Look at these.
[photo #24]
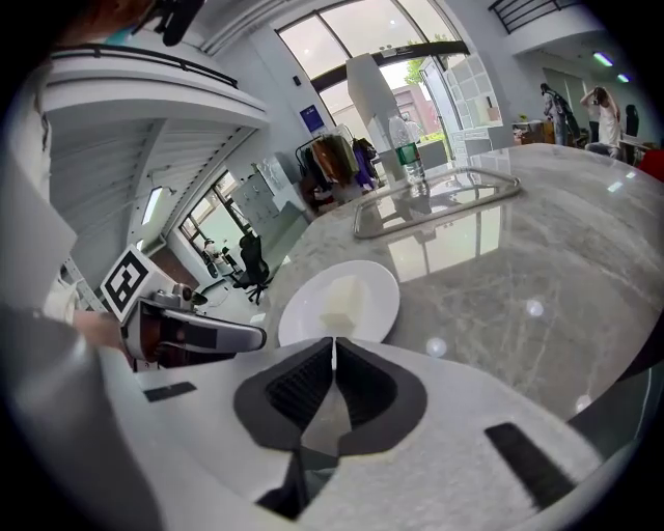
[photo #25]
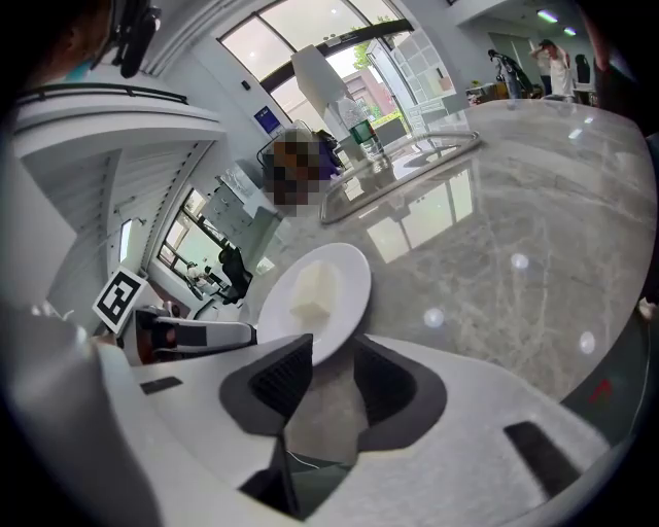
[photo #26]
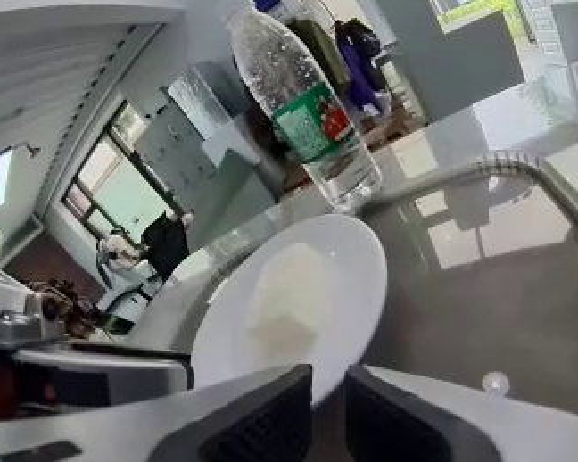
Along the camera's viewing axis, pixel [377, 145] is 1.9 m out.
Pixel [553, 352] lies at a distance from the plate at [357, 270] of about 0.1 m.
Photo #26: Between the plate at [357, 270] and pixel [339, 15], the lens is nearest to the plate at [357, 270].
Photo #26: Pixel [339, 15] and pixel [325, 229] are 3.1 m apart.
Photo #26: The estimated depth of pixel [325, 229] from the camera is 0.2 m.
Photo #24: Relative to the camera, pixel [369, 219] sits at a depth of 0.4 m.
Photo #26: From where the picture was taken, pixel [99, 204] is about 4.8 m away.
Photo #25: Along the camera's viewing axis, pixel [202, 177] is 2.5 m out.
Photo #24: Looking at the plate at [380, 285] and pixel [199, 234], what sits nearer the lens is the plate at [380, 285].
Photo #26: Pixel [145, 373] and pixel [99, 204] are 5.9 m apart.
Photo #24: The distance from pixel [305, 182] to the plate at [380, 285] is 2.8 m.
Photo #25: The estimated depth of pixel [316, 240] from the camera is 0.3 m.
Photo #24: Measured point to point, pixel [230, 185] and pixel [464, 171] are 4.5 m apart.
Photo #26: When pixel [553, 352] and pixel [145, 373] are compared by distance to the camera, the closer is pixel [553, 352].
